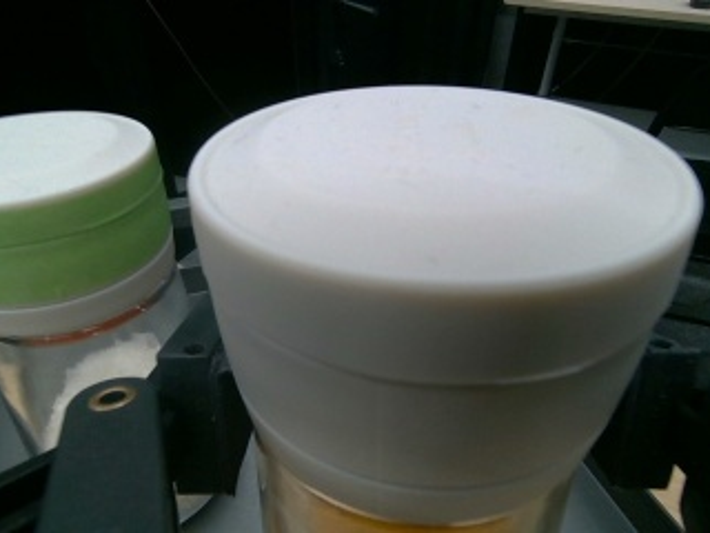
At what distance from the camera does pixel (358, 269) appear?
Roughly 0.043 m from the viewpoint.
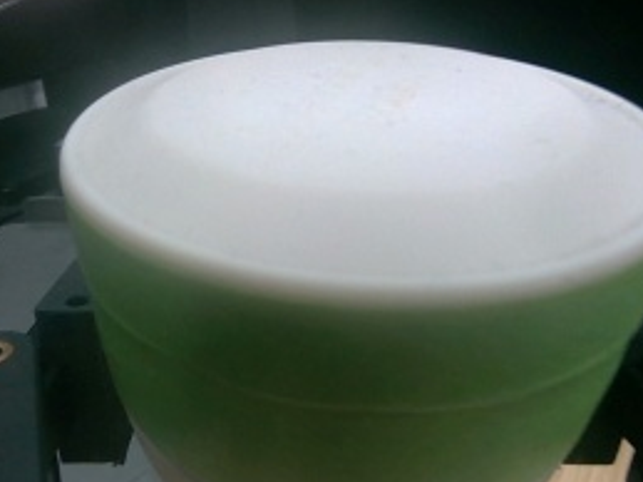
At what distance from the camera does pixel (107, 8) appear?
Roughly 1.483 m from the viewpoint.
